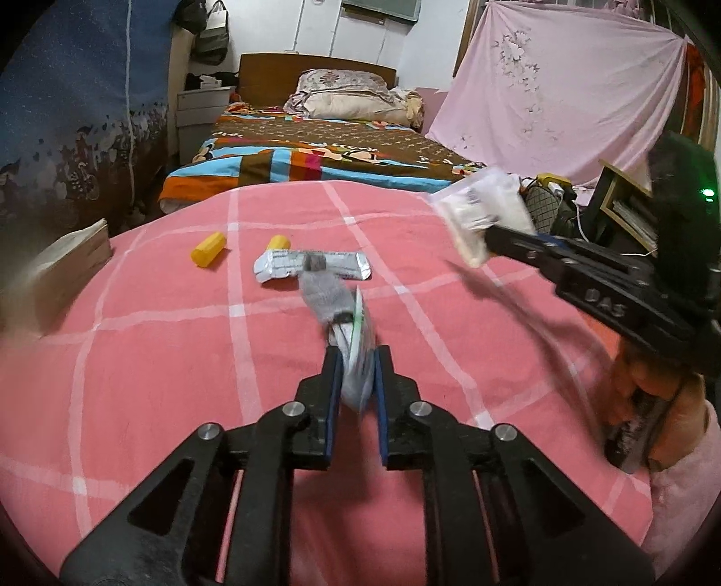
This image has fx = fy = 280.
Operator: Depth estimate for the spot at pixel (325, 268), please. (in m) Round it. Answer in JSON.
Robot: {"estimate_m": 0.17}
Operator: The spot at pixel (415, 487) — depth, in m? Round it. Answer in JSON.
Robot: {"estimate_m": 0.09}
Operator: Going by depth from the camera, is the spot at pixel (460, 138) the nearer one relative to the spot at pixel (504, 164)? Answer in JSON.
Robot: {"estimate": false}
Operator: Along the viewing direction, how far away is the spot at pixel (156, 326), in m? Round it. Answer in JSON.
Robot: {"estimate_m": 0.13}
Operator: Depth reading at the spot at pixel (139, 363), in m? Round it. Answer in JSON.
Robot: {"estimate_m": 0.11}
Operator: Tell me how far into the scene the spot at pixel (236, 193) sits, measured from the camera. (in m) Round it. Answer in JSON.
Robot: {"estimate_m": 0.27}
